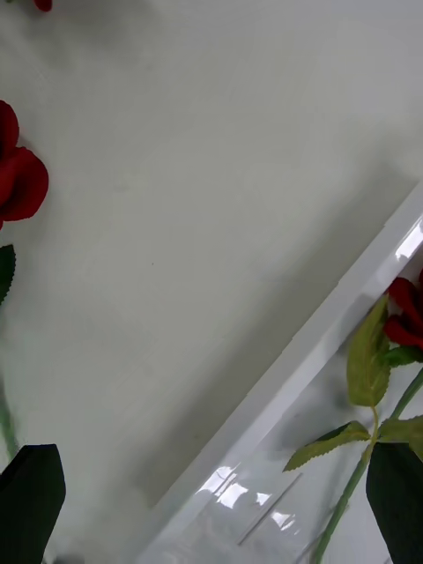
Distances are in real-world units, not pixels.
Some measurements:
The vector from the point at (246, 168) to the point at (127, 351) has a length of 13.6 cm.
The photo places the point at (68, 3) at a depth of 18.5 cm.
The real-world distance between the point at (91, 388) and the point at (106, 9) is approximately 22.3 cm.
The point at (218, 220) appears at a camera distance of 21.2 cm.
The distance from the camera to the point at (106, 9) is 18.6 cm.
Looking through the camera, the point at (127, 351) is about 22.4 cm away.
